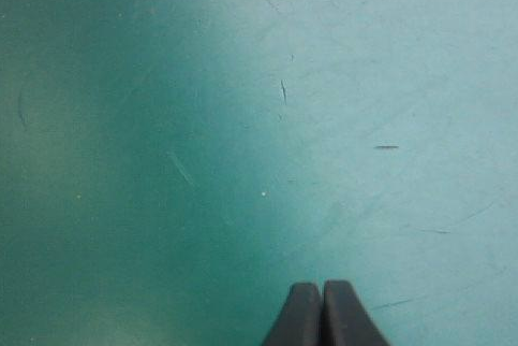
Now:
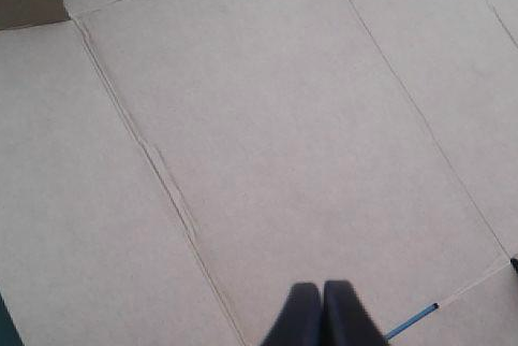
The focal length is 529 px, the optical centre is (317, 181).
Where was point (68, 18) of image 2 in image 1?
out of view
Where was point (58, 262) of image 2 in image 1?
out of view
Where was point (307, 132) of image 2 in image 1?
out of view
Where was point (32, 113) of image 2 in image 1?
out of view
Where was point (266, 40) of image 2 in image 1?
out of view
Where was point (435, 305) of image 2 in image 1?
out of view
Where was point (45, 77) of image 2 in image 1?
out of view
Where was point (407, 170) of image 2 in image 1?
out of view
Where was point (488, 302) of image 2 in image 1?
out of view
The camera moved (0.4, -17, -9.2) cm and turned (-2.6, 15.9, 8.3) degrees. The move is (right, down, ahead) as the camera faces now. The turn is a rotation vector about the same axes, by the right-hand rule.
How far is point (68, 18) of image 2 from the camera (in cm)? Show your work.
Match in image 1: out of view, so can't triangulate
Estimated depth ≈ 32.9 cm
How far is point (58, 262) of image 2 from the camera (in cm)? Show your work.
Match in image 1: out of view, so can't triangulate
Estimated depth ≈ 29.3 cm
